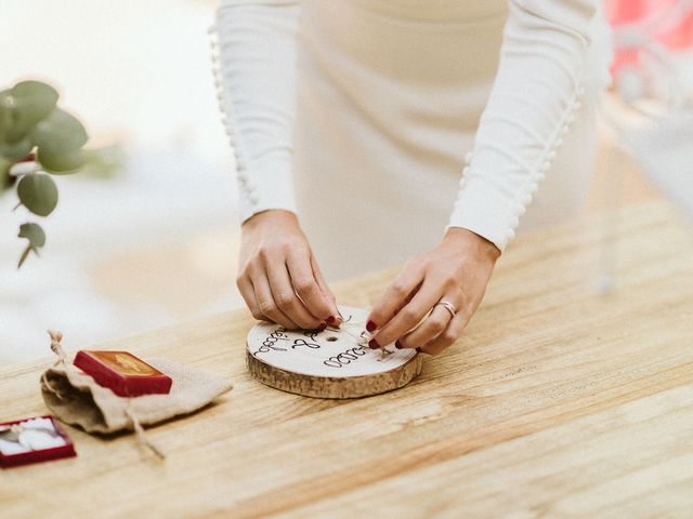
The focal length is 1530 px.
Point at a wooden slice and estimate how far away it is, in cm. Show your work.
Pixel: (328, 360)
Endpoints: (246, 351), (419, 369)
Span in the image = √((419 - 246)² + (369 - 351)²) = 174 px
Physical span ≈ 15.8 cm
Distance = focal length × physical span / span in the image = 1530 × 15.8 / 174 = 138.9 cm
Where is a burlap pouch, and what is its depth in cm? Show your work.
Pixel: (117, 409)
Endpoints: (41, 394), (232, 387)
Span in the image = √((232 - 41)² + (394 - 387)²) = 191 px
Physical span ≈ 16.5 cm
Distance = focal length × physical span / span in the image = 1530 × 16.5 / 191 = 132.2 cm
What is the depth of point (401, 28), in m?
1.760
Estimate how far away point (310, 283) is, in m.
1.431
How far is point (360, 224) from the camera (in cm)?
193.3
